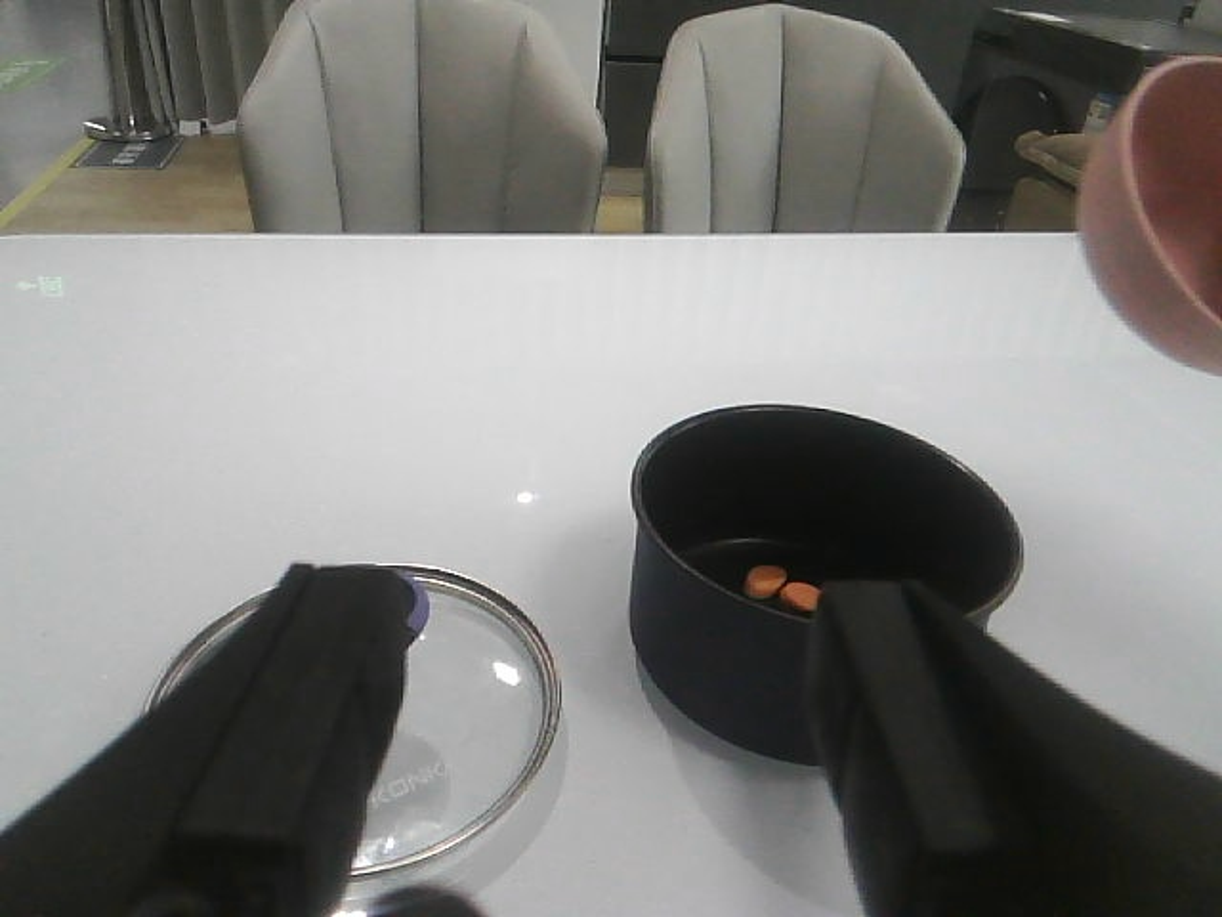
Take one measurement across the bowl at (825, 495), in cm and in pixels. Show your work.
Physical span: about 17.3 cm
Edges: (649, 673), (925, 441)
Span in the image = sqrt((925 - 649)^2 + (673 - 441)^2) = 361 px
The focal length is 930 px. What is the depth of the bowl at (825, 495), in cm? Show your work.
Depth = focal length * physical span / span in the image = 930 * 17.3 / 361 = 44.6 cm
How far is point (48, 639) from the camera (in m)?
0.43
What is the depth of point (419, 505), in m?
0.54
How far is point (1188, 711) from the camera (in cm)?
44.3
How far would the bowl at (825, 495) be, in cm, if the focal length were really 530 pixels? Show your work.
Depth = focal length * physical span / span in the image = 530 * 17.3 / 361 = 25.4 cm
